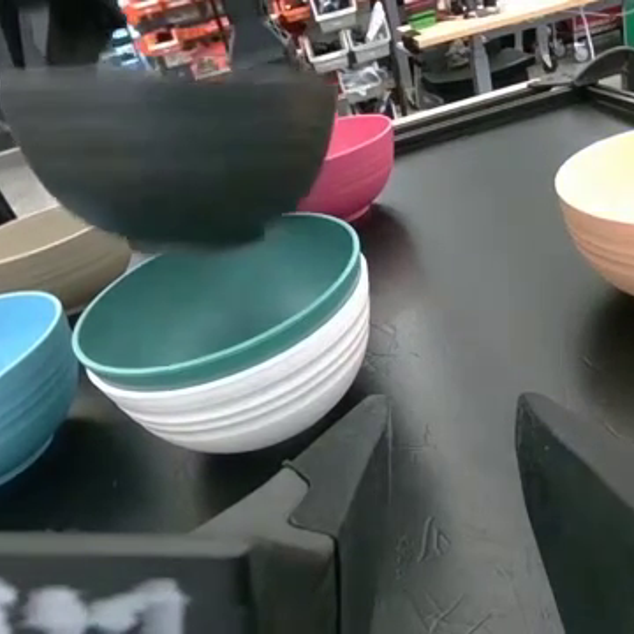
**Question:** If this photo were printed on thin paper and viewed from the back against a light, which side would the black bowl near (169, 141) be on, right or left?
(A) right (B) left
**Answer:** A

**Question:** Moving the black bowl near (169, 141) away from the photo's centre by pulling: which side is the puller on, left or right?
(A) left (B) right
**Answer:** A

